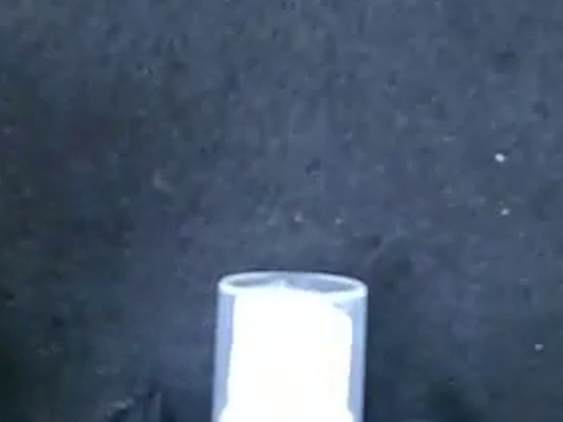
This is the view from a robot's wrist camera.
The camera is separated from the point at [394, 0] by 12.2 cm.
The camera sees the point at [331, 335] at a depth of 10.5 cm.
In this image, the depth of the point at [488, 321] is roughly 12.8 cm.
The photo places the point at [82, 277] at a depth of 12.3 cm.
